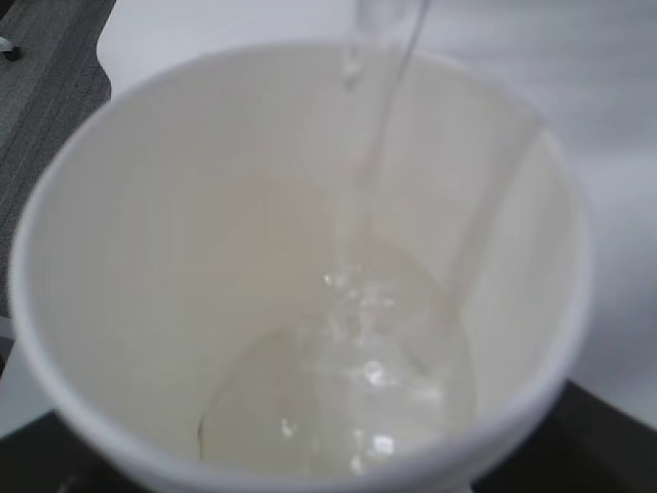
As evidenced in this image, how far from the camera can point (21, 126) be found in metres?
1.336

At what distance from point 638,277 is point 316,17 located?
23.7cm

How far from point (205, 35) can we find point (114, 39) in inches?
2.37

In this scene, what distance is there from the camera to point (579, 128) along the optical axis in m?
0.236

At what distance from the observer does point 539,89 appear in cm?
25.7

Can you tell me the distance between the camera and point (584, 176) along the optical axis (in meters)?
0.218

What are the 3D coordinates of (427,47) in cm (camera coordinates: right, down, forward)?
(5.6, -10.4, 29.2)

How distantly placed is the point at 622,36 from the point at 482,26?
0.074 meters

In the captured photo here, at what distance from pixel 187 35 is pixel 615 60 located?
250 millimetres

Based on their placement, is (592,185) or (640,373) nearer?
(640,373)

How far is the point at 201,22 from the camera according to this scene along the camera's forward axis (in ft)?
1.093

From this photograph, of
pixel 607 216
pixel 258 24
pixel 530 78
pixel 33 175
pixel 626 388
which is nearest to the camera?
pixel 626 388

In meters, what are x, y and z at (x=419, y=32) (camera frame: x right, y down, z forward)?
(0.051, -0.113, 0.293)

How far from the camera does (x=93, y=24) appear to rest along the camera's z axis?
161.5 centimetres

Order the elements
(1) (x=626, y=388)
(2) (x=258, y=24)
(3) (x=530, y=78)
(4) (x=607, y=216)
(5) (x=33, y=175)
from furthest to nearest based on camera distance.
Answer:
1. (5) (x=33, y=175)
2. (2) (x=258, y=24)
3. (3) (x=530, y=78)
4. (4) (x=607, y=216)
5. (1) (x=626, y=388)

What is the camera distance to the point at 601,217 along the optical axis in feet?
0.671

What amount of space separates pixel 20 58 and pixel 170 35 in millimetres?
1535

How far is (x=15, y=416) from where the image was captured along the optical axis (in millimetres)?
180

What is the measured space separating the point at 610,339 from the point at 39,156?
1.373m

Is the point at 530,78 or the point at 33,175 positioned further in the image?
the point at 33,175

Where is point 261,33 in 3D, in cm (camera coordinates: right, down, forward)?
(-4.4, -12.3, 32.0)

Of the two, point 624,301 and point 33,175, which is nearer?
point 624,301

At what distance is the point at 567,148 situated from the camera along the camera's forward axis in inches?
9.04
